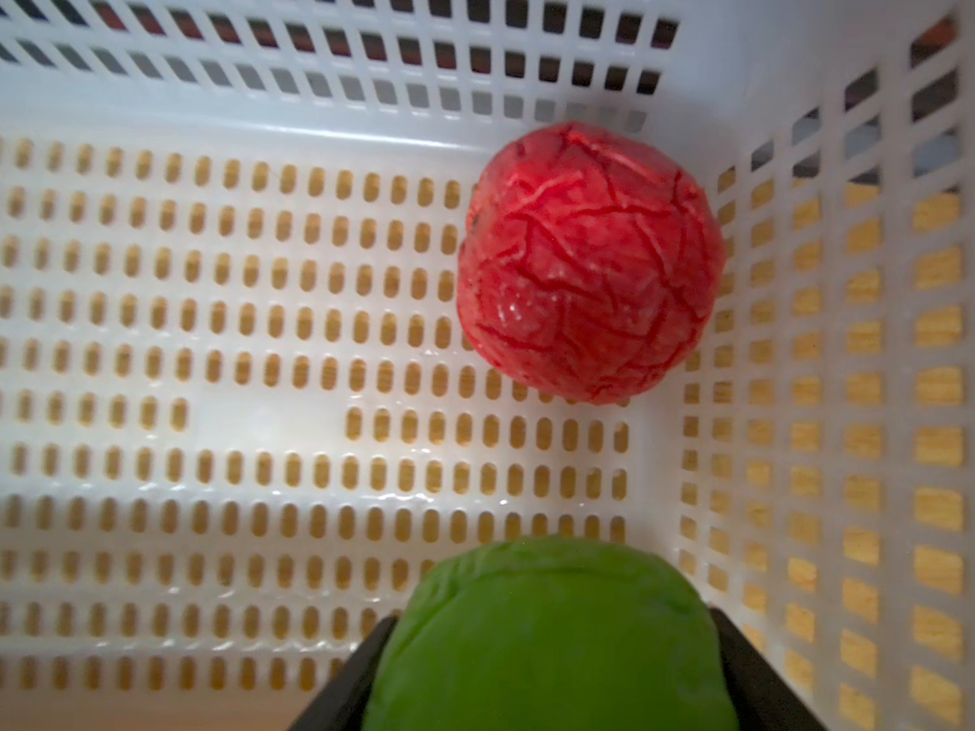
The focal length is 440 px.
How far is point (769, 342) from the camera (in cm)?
11.5
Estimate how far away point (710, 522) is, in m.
0.131
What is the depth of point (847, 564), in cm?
9.1
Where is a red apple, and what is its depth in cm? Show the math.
Position in the image: (589, 263)
Edge pixels: (467, 225), (712, 307)
Span in the image = √((712 − 467)² + (307 − 225)²) = 258 px
True span ≈ 5.9 cm
Distance = focal length × true span ÷ span in the image = 440 × 5.9 ÷ 258 = 10.1 cm
